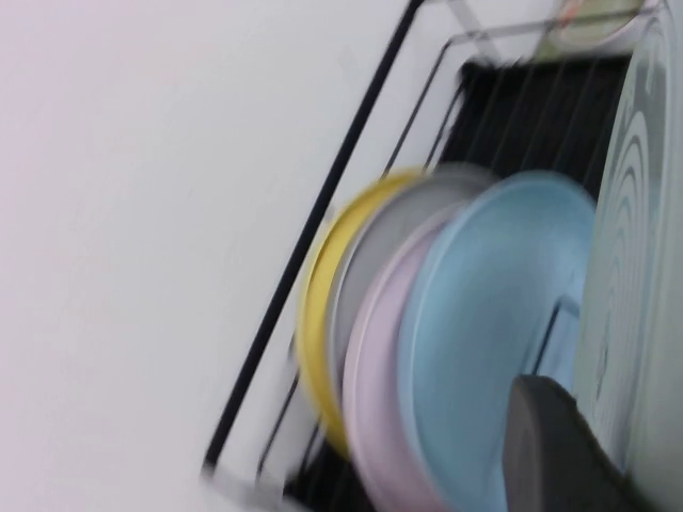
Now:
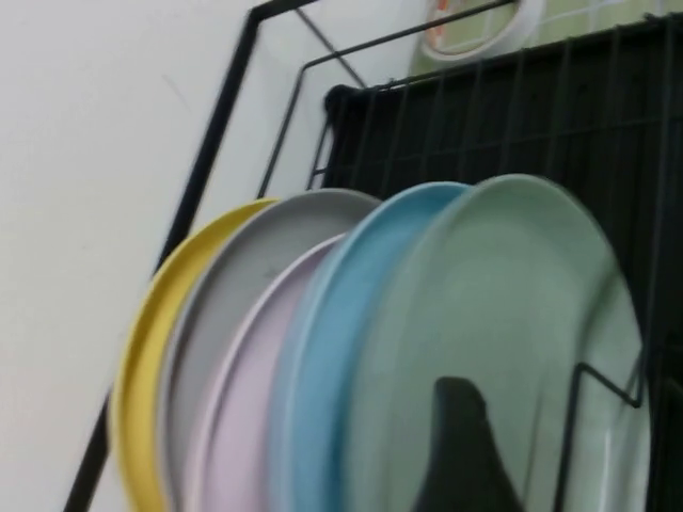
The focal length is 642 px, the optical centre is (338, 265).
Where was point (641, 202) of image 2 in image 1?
out of view
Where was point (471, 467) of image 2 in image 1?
on the gripper
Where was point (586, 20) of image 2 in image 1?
out of view
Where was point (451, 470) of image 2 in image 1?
on the gripper
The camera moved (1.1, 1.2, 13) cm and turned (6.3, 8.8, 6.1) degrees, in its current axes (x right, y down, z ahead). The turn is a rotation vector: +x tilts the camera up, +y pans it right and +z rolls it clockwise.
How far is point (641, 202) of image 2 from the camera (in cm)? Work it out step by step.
Same point in image 1: out of view, so can't triangulate
Estimated depth ~ 35.9 cm
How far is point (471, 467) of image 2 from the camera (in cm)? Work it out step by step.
Same point in image 1: it moves with the camera, so can't triangulate
Estimated depth ~ 8.2 cm
